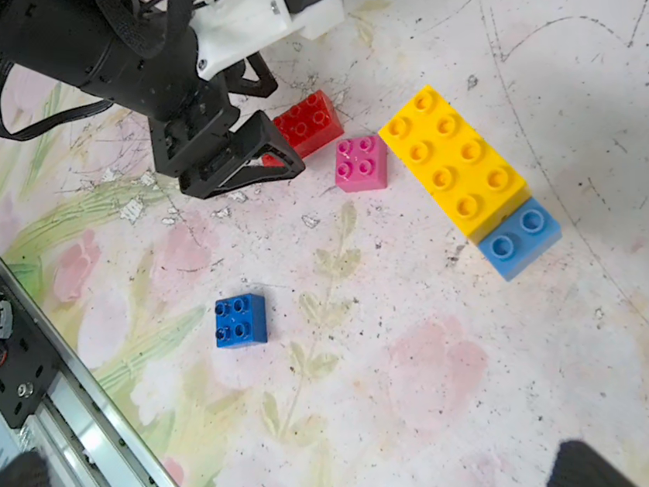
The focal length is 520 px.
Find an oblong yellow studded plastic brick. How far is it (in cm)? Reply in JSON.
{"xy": [474, 184], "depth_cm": 22.0}
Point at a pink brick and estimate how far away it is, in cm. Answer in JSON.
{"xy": [360, 152], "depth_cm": 36.2}
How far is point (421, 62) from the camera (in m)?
0.381
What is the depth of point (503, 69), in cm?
35.0
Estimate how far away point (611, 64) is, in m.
0.318
